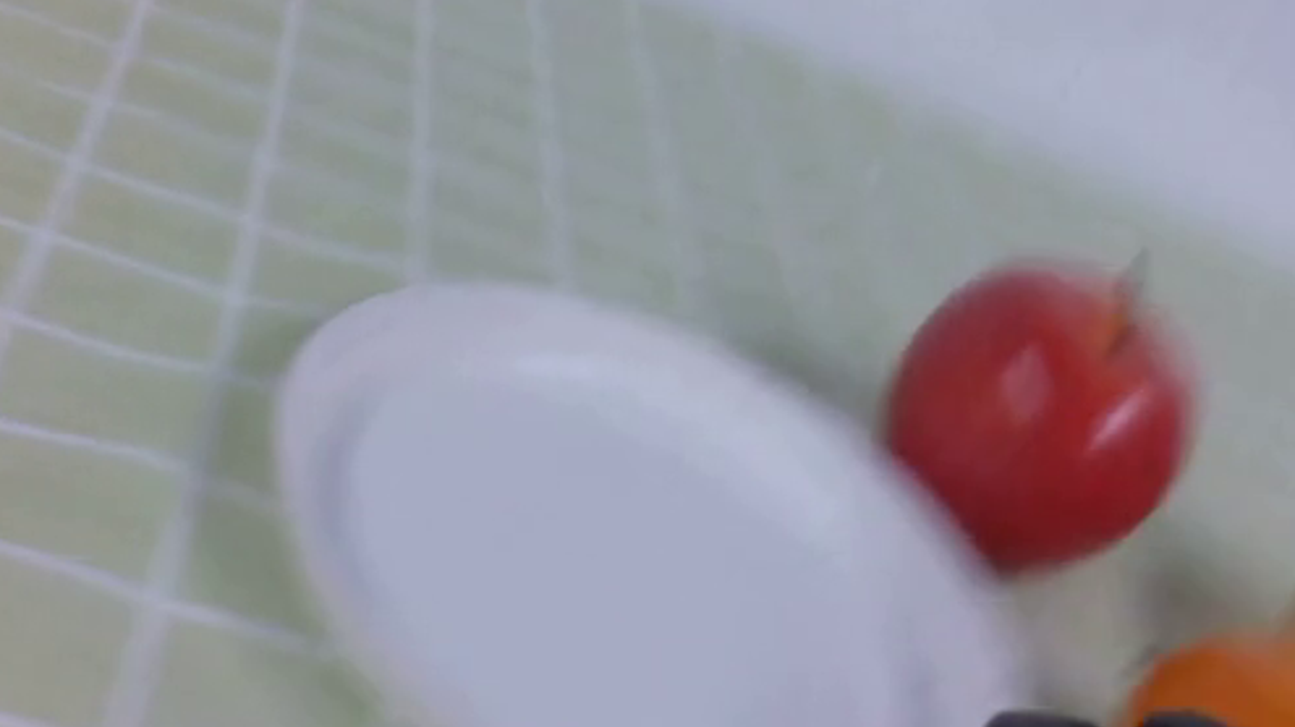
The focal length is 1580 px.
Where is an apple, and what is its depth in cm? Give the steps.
Pixel: (1042, 398)
Edge pixels: (982, 275), (1098, 550)
Span in the image = sqrt((1098 - 982)^2 + (550 - 275)^2) = 298 px
Actual span ≈ 8.3 cm
Depth = focal length * actual span / span in the image = 1580 * 8.3 / 298 = 44.0 cm
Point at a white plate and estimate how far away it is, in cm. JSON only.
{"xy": [634, 579], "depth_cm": 37.7}
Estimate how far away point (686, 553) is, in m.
0.40
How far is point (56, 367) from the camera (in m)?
0.35
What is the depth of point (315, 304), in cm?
41.7
